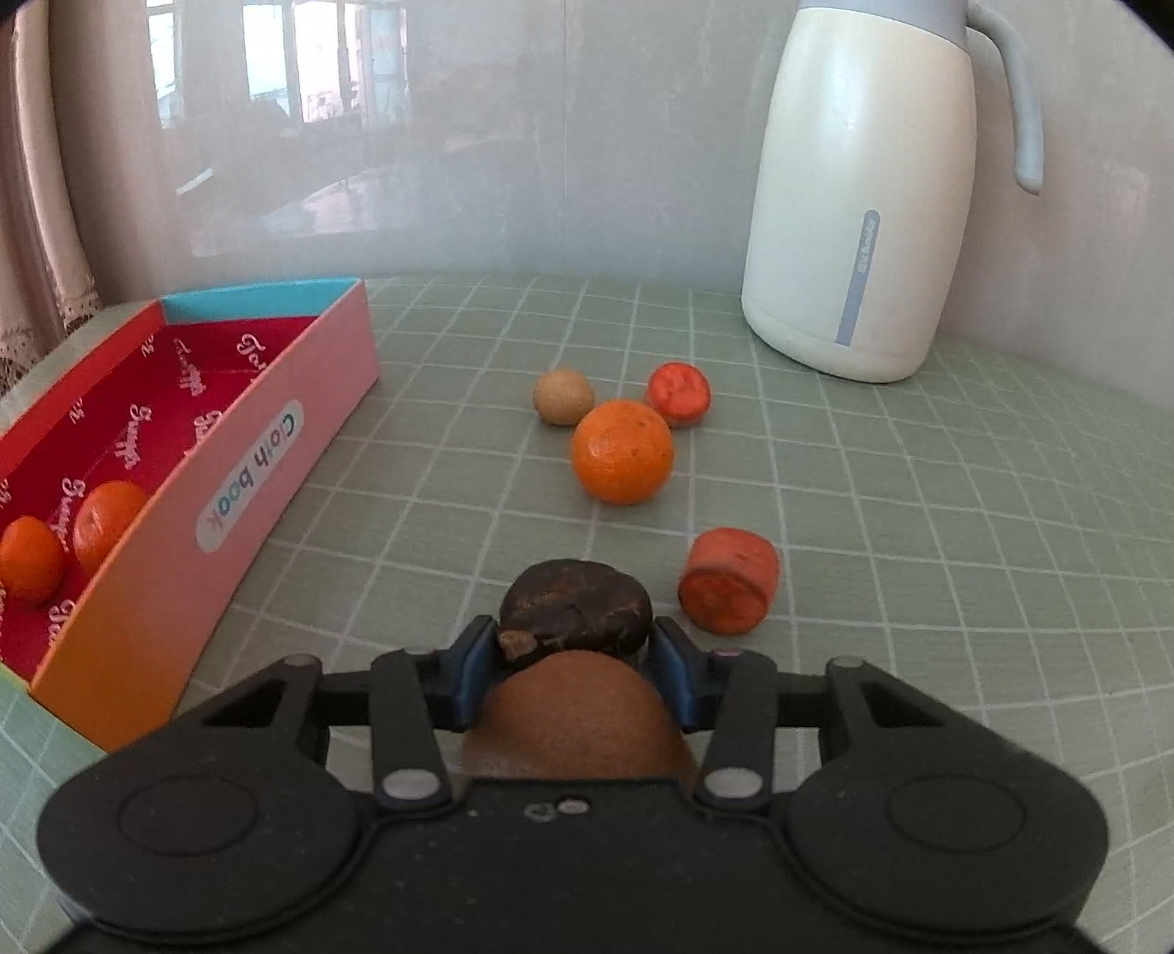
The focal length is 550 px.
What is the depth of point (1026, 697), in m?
0.139
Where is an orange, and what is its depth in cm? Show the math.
Position in the image: (622, 461)
Opposite edges: (617, 400), (627, 504)
Apparent span = sqrt((627 - 617)^2 + (504 - 400)^2) = 104 px
Actual span: about 3.9 cm
Distance = focal length * actual span / apparent span = 550 * 3.9 / 104 = 20.6 cm
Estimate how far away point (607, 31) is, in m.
0.274
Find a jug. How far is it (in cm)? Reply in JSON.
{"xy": [858, 191], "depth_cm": 21.2}
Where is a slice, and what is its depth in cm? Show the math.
Position in the image: (678, 392)
Opposite edges: (654, 369), (703, 415)
Apparent span = sqrt((703 - 654)^2 + (415 - 369)^2) = 67 px
Actual span: about 3.0 cm
Distance = focal length * actual span / apparent span = 550 * 3.0 / 67 = 24.6 cm
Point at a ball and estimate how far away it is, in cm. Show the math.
Position in the image: (563, 396)
Opposite edges: (532, 398), (595, 398)
Apparent span = 595 - 532 = 63 px
Actual span: about 2.8 cm
Distance = focal length * actual span / apparent span = 550 * 2.8 / 63 = 24.4 cm
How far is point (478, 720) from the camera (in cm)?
9.8
